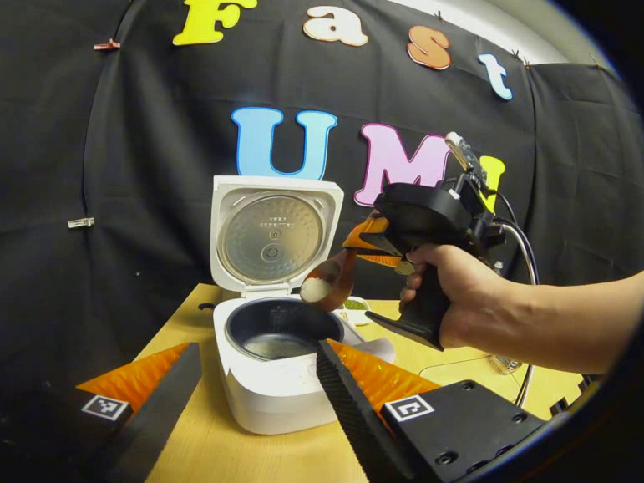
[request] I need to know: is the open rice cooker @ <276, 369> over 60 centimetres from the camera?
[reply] No.
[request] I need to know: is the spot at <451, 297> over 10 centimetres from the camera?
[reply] Yes.
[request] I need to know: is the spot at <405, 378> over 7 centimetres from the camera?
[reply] Yes.
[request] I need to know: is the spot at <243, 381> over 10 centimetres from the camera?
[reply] Yes.
